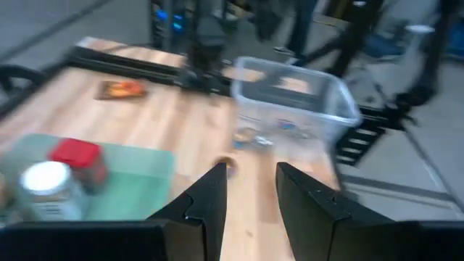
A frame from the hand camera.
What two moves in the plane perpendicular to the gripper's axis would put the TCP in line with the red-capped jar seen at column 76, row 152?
left 10.0 in, then down 3.8 in

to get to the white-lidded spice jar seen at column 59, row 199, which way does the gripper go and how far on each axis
left 9.5 in, then down 5.2 in, then forward 6.3 in

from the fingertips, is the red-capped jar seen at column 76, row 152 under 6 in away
no

